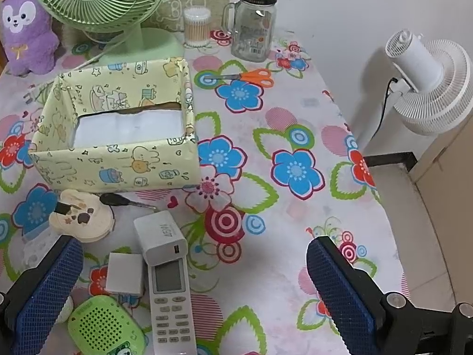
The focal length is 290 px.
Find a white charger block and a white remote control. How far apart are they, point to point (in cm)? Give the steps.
White charger block: pixel (160, 231), depth ≈ 30.0 cm
White remote control: pixel (171, 299), depth ≈ 27.7 cm
Offset across the image ≈ 7.1 cm
Depth offset = 30.0 - 27.7 = 2.3 cm
Distance = sqrt(offset across the image^2 + depth offset^2) = sqrt(7.1^2 + 2.3^2) = 7.5 cm
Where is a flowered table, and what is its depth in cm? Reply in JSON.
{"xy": [290, 288], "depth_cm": 29.5}
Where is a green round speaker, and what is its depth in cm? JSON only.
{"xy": [105, 335], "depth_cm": 26.0}
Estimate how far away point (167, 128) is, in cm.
42.7
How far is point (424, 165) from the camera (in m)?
1.072
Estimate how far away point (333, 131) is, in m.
0.433
